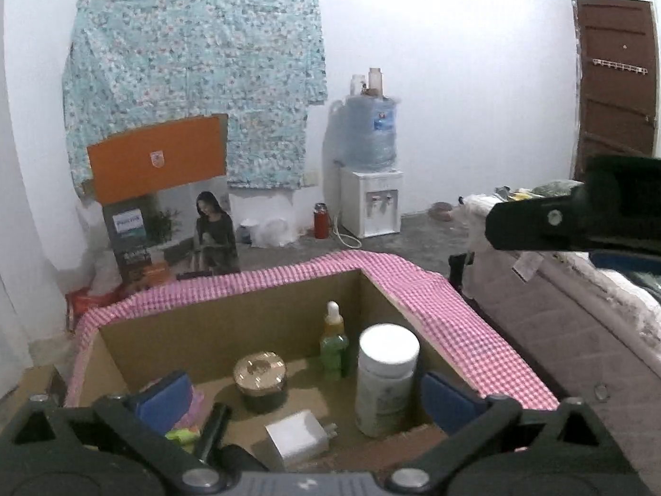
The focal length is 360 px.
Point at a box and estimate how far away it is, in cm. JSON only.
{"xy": [226, 319], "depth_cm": 37.1}
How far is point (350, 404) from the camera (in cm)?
37.2
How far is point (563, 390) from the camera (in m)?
0.573
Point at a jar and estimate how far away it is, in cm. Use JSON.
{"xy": [261, 379], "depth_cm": 36.0}
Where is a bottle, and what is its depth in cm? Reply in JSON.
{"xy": [387, 381], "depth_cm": 28.2}
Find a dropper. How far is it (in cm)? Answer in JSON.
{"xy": [334, 343], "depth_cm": 38.1}
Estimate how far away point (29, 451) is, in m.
0.053
